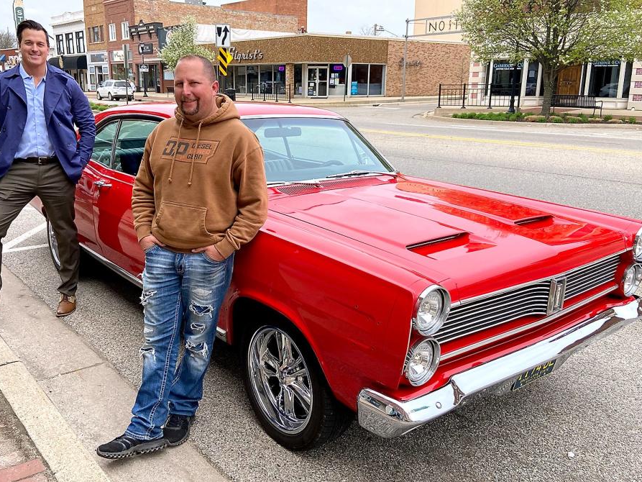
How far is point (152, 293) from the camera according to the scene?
9.59ft

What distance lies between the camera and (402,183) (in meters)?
4.32

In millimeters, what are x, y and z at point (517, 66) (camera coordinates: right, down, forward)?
(11208, -9957, 34270)

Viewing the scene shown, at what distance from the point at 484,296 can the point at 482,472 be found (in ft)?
3.06

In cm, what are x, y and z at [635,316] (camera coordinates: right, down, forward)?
(176, 42, 337)

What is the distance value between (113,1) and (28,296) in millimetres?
64562

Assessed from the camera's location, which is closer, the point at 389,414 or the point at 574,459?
the point at 389,414

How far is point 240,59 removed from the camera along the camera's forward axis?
48577mm

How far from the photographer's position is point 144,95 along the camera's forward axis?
165 ft

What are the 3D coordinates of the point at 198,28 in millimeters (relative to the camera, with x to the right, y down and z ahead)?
(-12315, -21401, 60037)

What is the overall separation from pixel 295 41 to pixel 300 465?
4328 cm

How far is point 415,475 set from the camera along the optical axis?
2897mm

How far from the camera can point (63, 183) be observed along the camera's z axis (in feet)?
15.3

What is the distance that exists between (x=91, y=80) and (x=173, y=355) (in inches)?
2940

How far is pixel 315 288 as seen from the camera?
2644 mm

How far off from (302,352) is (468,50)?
5683 centimetres

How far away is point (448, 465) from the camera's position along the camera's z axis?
117 inches

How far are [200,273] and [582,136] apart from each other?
19.0 metres

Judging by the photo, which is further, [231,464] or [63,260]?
[63,260]

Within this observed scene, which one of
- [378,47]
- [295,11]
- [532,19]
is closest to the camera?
[532,19]

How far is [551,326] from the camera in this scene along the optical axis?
10.0ft

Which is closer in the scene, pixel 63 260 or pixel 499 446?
pixel 499 446

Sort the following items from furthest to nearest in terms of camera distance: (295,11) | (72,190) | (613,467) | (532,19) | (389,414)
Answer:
(295,11), (532,19), (72,190), (613,467), (389,414)
